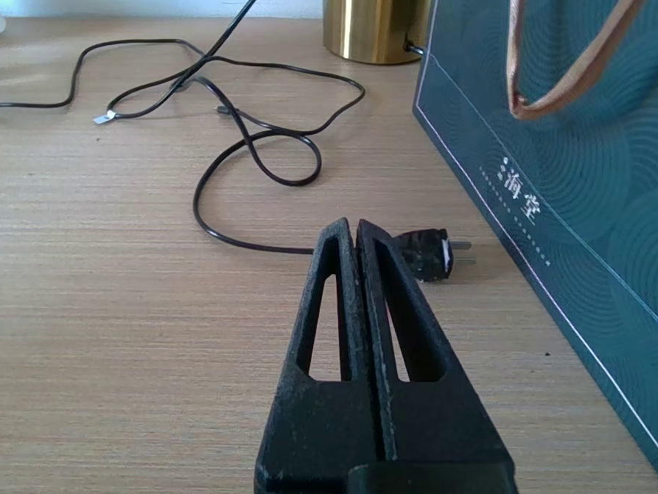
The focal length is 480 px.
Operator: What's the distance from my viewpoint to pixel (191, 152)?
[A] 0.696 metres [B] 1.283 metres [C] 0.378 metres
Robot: C
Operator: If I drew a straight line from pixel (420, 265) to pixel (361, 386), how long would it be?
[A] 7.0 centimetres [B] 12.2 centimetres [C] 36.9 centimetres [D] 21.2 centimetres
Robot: D
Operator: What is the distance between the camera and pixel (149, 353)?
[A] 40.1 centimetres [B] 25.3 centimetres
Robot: B
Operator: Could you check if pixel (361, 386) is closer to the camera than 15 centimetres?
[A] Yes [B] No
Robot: A
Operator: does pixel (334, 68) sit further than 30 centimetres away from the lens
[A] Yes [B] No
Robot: A
